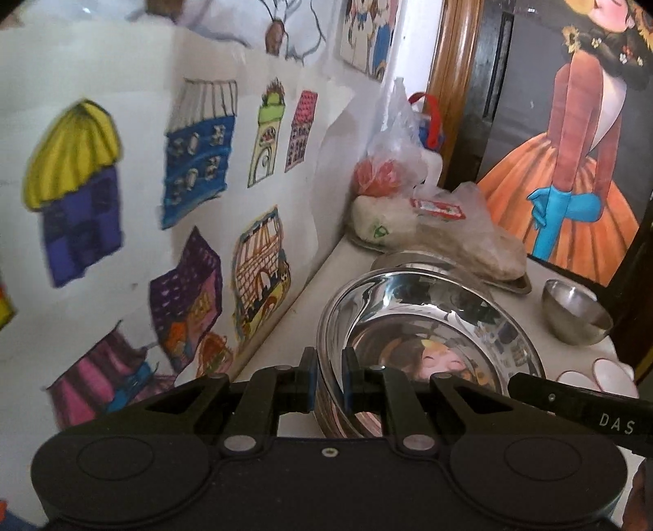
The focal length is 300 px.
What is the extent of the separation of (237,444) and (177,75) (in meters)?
0.12

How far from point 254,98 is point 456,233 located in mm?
342

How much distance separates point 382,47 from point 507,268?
0.37 meters

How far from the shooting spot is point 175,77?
0.08 m

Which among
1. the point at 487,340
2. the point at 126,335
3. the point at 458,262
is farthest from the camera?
the point at 458,262

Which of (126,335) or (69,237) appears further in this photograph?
(126,335)

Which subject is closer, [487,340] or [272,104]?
[272,104]

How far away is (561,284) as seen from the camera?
1.176 feet

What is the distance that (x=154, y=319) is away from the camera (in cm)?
12.0

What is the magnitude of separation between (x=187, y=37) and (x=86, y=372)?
0.13 metres

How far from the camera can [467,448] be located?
5.3 centimetres

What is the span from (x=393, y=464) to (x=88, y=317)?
107 millimetres

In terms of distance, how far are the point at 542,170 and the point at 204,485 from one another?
2.971ft

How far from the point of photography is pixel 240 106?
0.432ft

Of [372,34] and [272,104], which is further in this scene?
[372,34]

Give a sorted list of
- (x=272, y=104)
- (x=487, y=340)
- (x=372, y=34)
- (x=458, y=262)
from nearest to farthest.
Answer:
(x=272, y=104) → (x=487, y=340) → (x=372, y=34) → (x=458, y=262)

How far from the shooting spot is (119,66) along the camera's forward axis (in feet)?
0.20

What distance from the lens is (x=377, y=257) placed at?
0.41 metres

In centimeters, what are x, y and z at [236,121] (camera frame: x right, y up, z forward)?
(-4.7, 8.1, 13.4)

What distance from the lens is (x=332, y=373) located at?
16.0 centimetres

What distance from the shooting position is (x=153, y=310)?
0.387ft

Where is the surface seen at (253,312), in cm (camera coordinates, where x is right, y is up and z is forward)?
(-5.6, -2.2, 22.0)

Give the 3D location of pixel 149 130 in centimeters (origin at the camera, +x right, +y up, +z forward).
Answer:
(-6.4, 5.3, 8.4)
